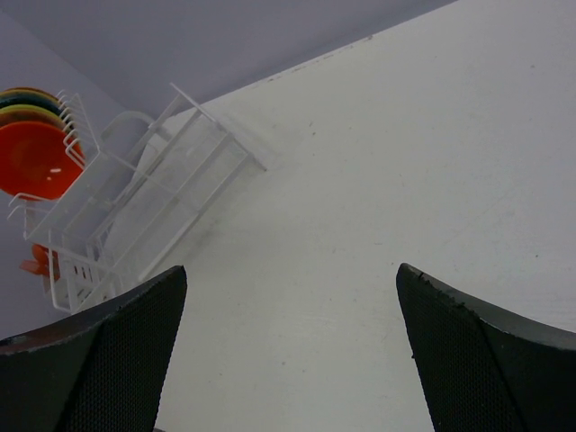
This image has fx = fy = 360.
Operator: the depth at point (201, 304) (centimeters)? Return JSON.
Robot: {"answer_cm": 56.6}
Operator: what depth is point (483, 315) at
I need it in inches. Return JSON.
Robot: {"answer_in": 3.5}
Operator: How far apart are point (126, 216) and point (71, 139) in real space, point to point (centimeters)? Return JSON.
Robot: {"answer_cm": 35.7}
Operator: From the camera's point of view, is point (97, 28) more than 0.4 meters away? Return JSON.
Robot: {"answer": true}
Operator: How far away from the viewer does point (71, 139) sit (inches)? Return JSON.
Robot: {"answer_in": 19.2}
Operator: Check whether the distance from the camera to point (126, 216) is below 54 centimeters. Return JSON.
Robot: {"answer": false}
